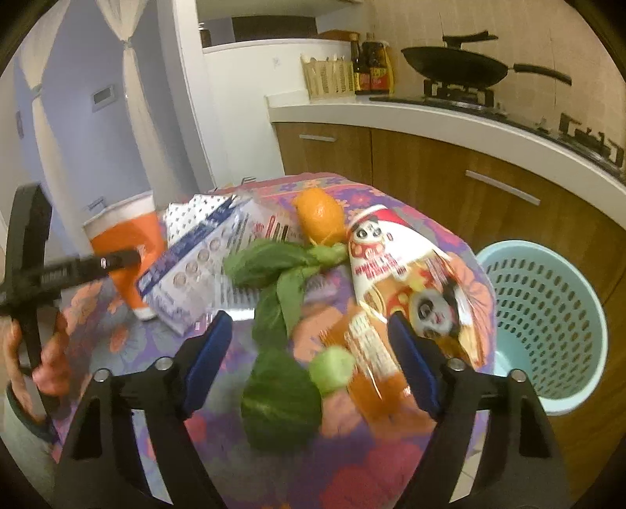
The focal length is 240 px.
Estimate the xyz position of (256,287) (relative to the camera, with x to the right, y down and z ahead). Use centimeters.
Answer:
(-4.0, 2.4, 17.0)

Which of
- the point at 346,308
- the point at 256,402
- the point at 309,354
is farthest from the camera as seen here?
the point at 346,308

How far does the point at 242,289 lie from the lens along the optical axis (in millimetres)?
172

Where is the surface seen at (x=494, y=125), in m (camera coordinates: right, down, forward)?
(0.276, -0.195, 0.246)

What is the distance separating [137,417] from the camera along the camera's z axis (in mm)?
123

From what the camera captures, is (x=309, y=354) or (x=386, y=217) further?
(x=386, y=217)

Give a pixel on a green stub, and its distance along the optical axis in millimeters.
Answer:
(332, 365), 136 millimeters

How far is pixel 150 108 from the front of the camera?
655 millimetres

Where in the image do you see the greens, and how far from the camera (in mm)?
[280, 385], 127 mm

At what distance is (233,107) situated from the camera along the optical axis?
0.603 metres

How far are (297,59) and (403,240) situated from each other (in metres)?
0.811

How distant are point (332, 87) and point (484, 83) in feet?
1.648

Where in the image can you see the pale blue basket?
(548, 313)

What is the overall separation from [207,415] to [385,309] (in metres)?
0.147

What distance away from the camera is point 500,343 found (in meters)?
0.359

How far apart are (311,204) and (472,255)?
182mm

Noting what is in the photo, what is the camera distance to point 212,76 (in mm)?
511

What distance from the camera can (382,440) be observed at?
4.16 inches

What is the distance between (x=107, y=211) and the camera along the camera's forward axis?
14.7 cm

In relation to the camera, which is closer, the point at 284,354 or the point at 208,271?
the point at 284,354

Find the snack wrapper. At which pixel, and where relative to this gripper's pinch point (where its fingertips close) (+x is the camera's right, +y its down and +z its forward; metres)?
(411, 289), offset (0.064, -0.013, 0.019)
